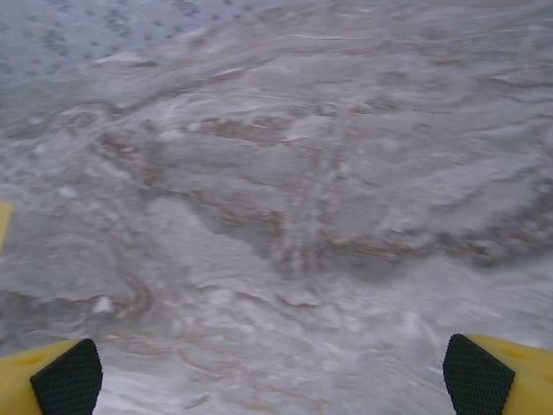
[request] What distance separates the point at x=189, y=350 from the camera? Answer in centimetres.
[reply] 34.6cm
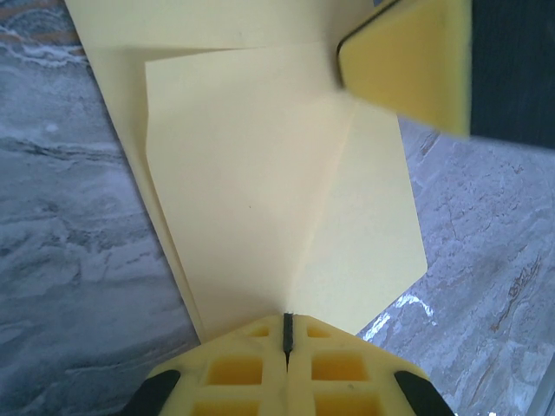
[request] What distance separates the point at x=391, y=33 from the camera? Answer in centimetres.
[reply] 8.1cm
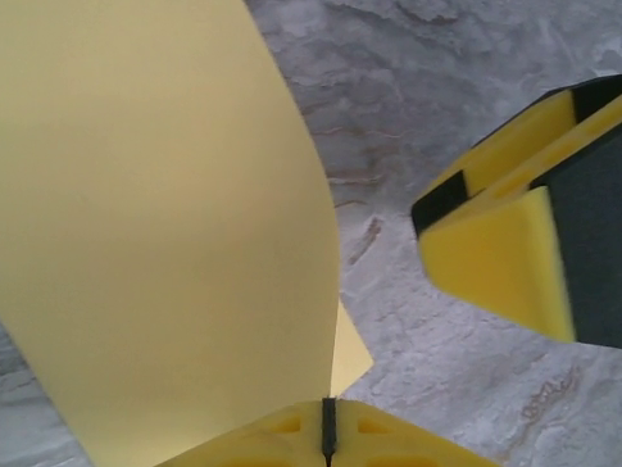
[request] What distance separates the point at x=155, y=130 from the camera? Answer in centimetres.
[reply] 16.3cm
